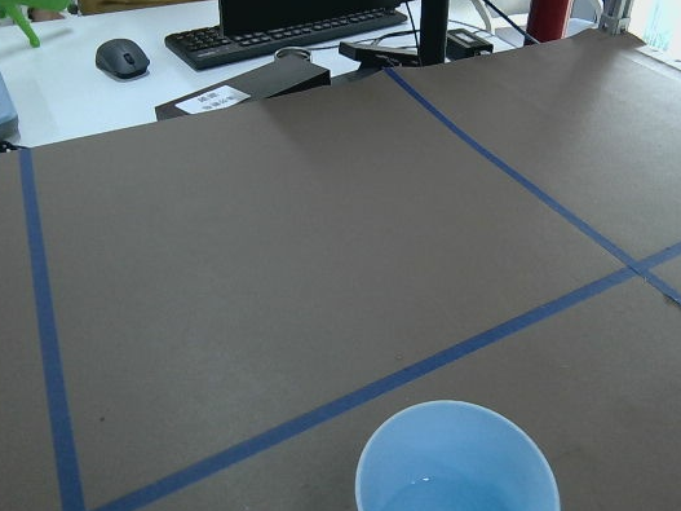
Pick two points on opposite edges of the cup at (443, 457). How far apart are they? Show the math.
Actual size ≈ 7.4 cm
Edge pixels: (361, 457), (544, 457)
Apparent size = 544 - 361 = 183 px
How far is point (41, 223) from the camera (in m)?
0.480
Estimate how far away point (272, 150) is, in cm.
58.8
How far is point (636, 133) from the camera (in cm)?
65.2
